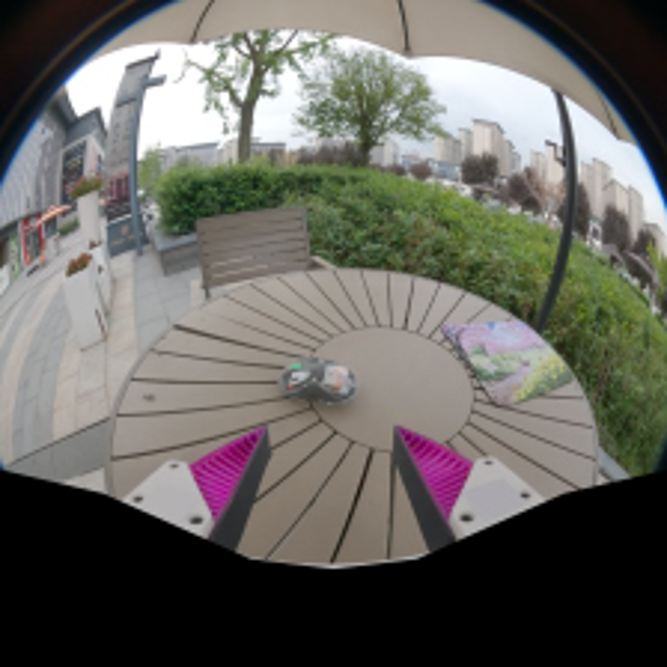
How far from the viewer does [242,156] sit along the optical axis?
3815mm

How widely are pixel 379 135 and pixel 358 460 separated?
21.796 feet

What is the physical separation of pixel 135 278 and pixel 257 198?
2005 millimetres

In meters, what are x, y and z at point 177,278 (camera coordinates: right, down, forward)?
(-1.842, -0.636, 2.617)

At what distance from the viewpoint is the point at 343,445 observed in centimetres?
27.1

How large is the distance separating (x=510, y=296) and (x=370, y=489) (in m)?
1.566

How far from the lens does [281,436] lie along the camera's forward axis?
0.275 metres

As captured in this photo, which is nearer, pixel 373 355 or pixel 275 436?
pixel 275 436

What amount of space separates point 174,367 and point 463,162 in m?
6.605

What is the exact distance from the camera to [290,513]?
0.198 meters

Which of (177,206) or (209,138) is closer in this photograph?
(177,206)

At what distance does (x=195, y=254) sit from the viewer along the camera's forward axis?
2.839m

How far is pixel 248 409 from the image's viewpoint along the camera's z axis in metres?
0.303

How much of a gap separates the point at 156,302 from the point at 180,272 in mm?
757

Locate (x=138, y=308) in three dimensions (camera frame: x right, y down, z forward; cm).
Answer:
(-194.2, -24.2, 203.6)

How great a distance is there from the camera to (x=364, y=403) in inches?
12.77

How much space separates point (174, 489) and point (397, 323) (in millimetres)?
460

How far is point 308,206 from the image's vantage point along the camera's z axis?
8.086ft

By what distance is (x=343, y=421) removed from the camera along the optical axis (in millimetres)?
299

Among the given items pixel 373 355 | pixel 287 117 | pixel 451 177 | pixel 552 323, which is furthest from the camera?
pixel 451 177

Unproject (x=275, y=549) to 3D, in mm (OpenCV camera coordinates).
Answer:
(-52, 193, 165)

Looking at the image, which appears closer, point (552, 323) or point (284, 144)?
point (552, 323)

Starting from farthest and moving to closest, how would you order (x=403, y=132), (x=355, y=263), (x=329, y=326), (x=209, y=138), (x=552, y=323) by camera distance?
(x=403, y=132) → (x=209, y=138) → (x=355, y=263) → (x=552, y=323) → (x=329, y=326)
